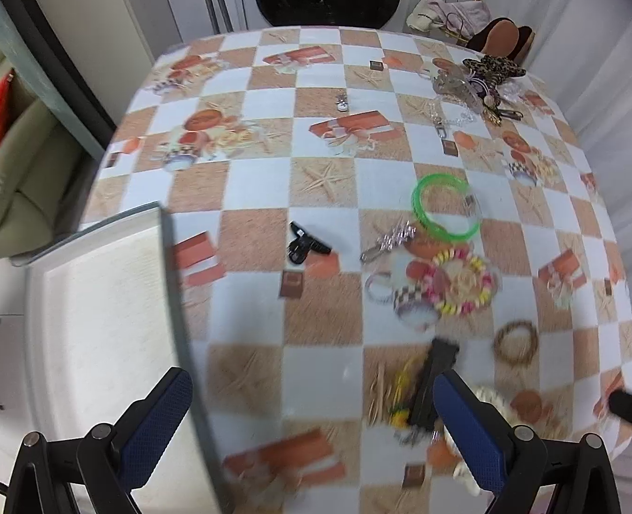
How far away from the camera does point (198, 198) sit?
11.05 inches

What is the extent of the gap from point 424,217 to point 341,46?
1.089 ft

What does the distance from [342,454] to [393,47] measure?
566 millimetres

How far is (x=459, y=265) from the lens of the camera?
257 millimetres

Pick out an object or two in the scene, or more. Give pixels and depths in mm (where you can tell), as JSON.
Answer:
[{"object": "braided brown ring", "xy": [516, 342]}, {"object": "silver clip", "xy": [387, 244], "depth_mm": 263}, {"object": "green sofa", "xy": [4, 178]}, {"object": "green bangle", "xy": [446, 206]}, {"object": "black hair clip", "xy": [432, 383]}]

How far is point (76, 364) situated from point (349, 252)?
30.8 centimetres

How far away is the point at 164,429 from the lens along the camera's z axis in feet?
0.249

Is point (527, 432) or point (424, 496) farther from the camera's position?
point (424, 496)

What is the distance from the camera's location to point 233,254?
259 mm

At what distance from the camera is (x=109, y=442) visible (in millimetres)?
53

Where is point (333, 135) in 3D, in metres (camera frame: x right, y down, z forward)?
(0.021, -0.138, 0.308)

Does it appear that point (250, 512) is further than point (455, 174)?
No

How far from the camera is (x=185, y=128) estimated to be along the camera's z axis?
1.041 feet

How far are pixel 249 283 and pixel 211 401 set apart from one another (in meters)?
0.109

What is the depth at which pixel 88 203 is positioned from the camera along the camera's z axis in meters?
0.282

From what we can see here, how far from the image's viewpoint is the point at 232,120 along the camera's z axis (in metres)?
0.319

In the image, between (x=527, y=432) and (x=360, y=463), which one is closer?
(x=527, y=432)

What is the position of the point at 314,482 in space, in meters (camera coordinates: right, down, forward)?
(-0.001, 0.188, 0.189)
